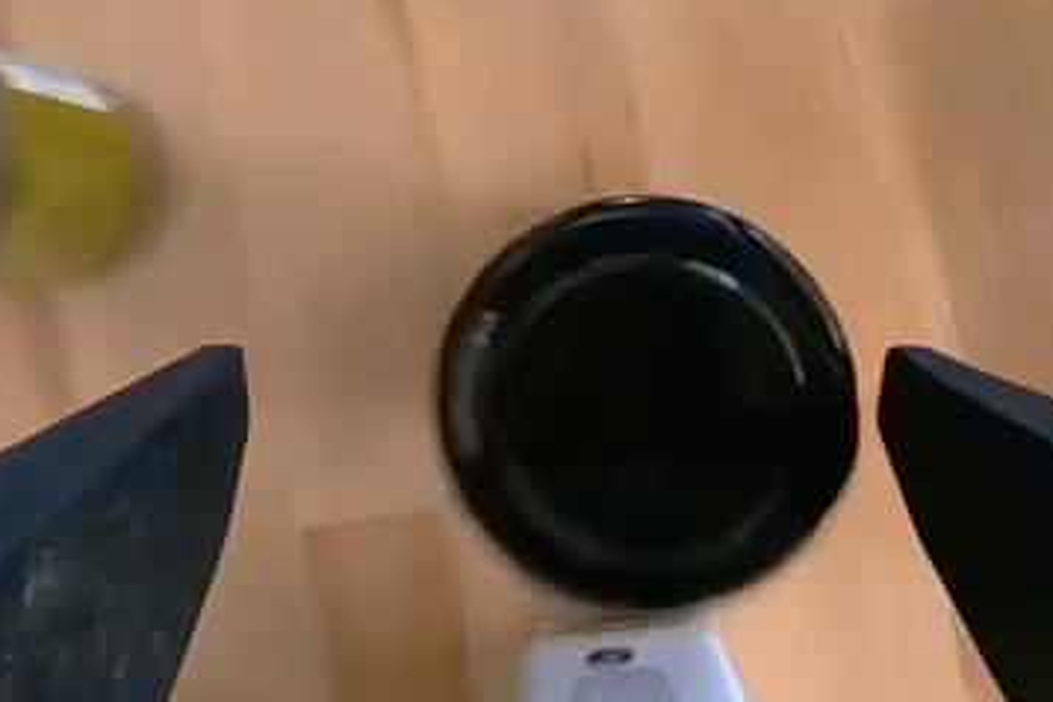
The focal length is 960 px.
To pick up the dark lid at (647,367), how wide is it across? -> Roughly 1.7 inches.
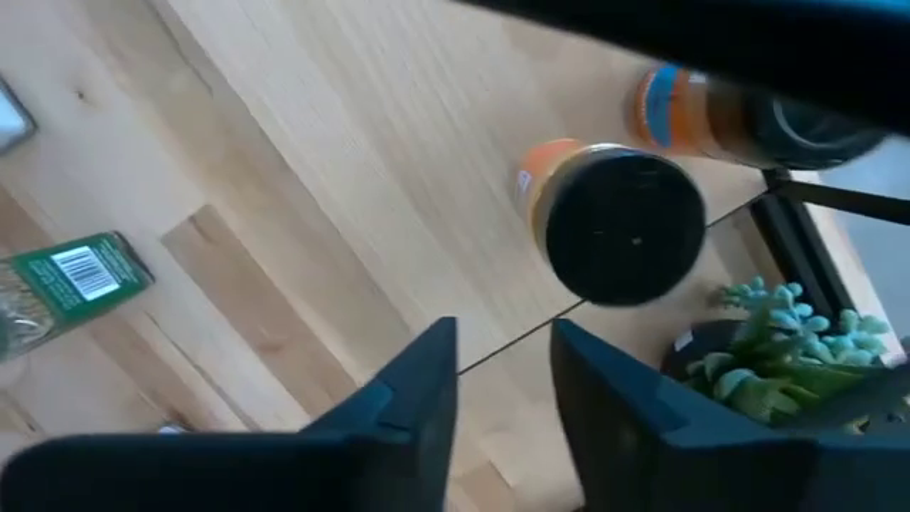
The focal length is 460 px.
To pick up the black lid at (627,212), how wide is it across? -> Roughly 1.7 inches.
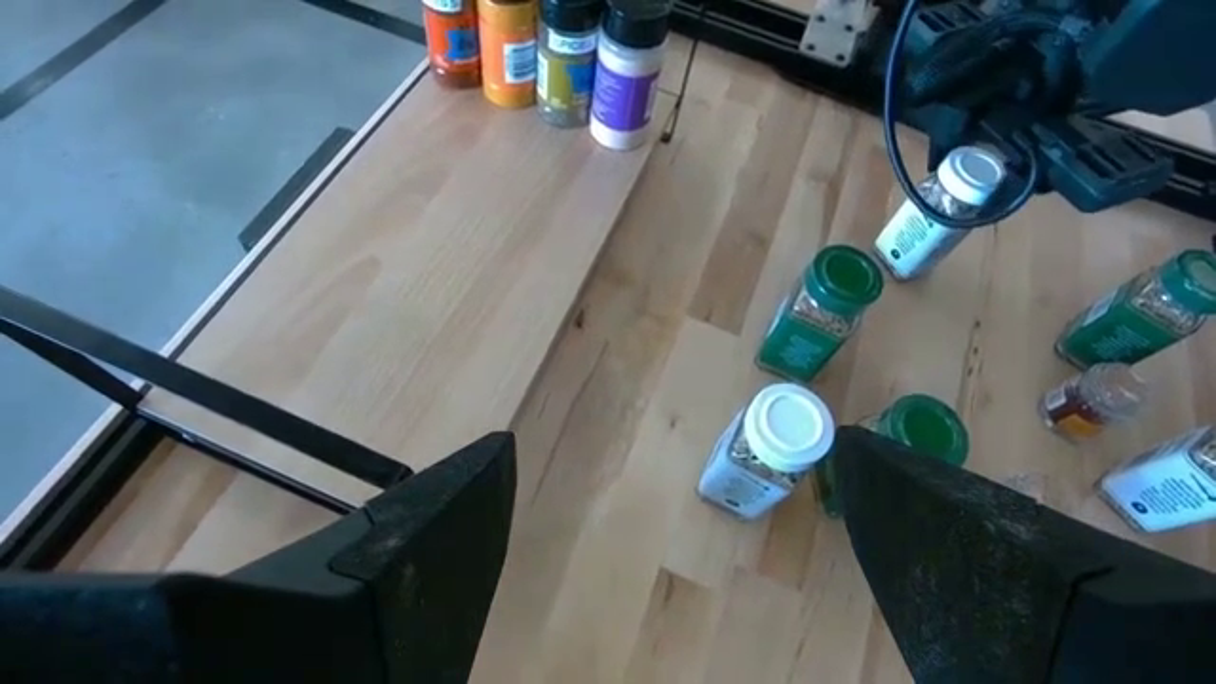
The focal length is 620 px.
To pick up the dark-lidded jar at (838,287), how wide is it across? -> Roughly 1.7 inches.
